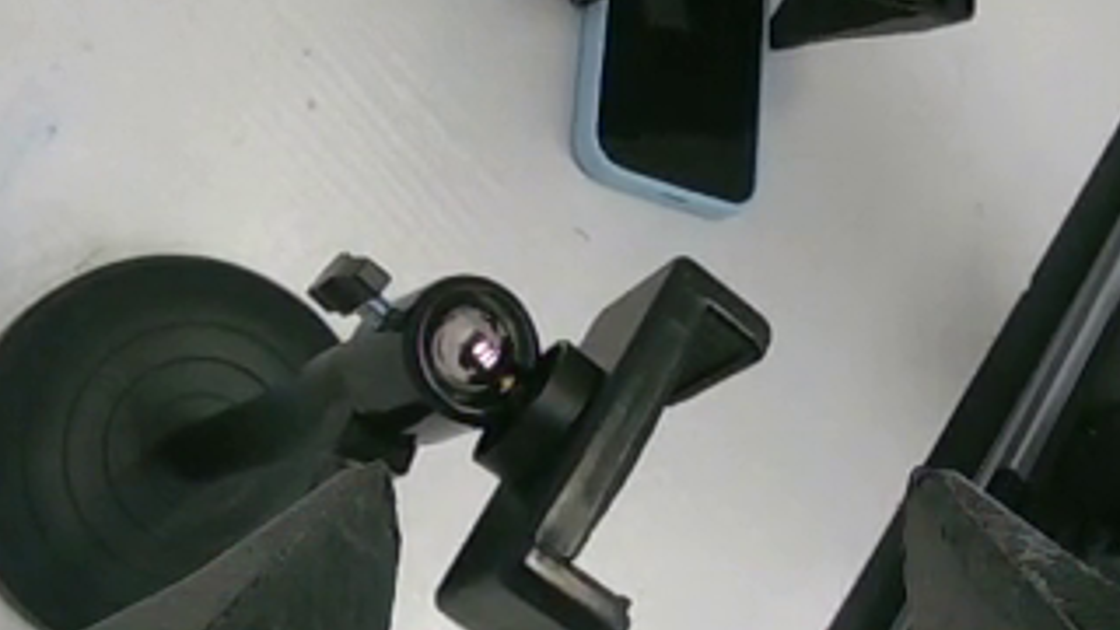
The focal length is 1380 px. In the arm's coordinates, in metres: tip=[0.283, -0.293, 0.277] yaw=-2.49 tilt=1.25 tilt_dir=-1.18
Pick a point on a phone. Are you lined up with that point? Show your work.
Phone: pixel (673, 47)
Spot straight below the gripper: (46, 626)
Offset right in the image ~ 0.187 m
Offset up in the image ~ 0.212 m
Image right, in the arm's axes = (cos(yaw), sin(yaw)) = (cos(-2.49), sin(-2.49)) = (-0.795, -0.606)
Image up, in the arm's axes = (-sin(yaw), cos(yaw)) = (0.606, -0.795)
Move = offset right * image right + offset up * image up = 0.187 * (-0.795, -0.606) + 0.212 * (0.606, -0.795) = (-0.020, -0.282) m
Goal = tip + move = (0.283, -0.293) + (-0.020, -0.282) = (0.263, -0.575) m
Distance to move = sqrt((-0.020)**2 + (-0.282)**2) = 0.283 m
Lined up (within 0.02 m)? 0.283 >= 0.02, so no
